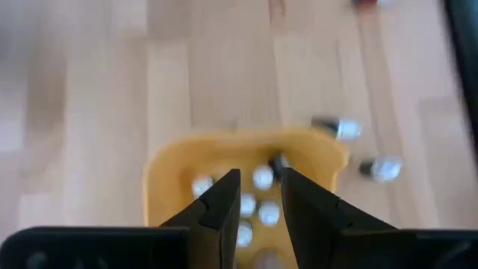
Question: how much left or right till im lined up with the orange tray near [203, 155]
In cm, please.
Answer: Left 4.4 centimeters.

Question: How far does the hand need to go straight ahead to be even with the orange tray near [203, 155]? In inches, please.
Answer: 3.9 inches.

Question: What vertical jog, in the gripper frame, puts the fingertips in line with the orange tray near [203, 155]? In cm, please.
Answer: Down 3.4 centimeters.

